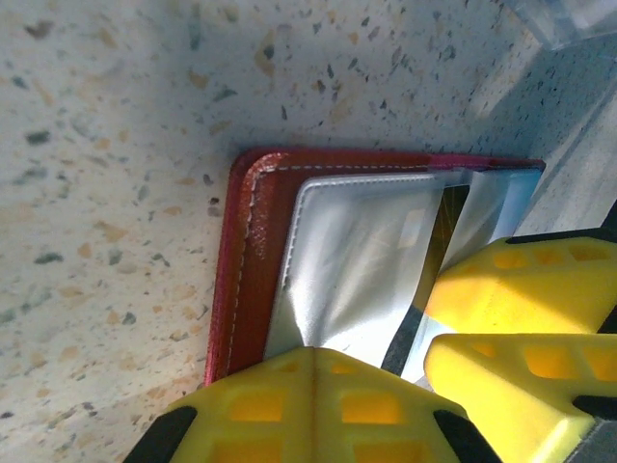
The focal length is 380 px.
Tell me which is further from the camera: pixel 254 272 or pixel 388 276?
pixel 388 276

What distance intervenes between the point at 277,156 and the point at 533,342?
82 mm

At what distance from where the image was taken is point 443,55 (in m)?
0.088

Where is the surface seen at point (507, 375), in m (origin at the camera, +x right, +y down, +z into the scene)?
(0.048, 0.035, 0.089)

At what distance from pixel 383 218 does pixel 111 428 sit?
0.234 ft

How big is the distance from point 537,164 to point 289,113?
0.138 meters

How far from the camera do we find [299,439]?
55mm

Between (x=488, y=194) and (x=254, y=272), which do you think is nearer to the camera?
(x=254, y=272)

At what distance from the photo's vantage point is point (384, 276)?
0.103 metres

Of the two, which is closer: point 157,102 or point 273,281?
point 157,102

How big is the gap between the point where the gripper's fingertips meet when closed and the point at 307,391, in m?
0.026

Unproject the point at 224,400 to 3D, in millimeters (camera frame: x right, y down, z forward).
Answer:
(-15, 30, 66)

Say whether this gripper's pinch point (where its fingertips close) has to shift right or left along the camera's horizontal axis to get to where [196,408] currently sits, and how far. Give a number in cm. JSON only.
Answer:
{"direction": "left", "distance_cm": 2.0}

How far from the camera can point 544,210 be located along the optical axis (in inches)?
9.16

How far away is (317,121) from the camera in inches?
2.76

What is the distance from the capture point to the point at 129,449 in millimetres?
75

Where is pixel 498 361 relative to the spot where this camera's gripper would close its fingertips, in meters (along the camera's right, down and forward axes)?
(0.047, -0.001, 0.001)

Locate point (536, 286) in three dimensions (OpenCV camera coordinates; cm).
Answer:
(7.3, 1.8, 12.0)

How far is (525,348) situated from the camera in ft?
0.312

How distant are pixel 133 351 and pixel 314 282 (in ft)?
0.124

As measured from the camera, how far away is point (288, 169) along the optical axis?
0.214 ft

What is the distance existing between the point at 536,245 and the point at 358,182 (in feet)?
0.291

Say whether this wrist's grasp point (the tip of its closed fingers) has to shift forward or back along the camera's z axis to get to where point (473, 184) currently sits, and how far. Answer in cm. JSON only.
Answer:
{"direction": "forward", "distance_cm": 2.7}

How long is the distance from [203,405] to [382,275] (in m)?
0.057

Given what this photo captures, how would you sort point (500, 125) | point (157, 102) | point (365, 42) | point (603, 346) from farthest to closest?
point (500, 125), point (603, 346), point (365, 42), point (157, 102)

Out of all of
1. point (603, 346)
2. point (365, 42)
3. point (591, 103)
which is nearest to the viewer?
point (365, 42)

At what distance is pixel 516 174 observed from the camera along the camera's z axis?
0.142 m
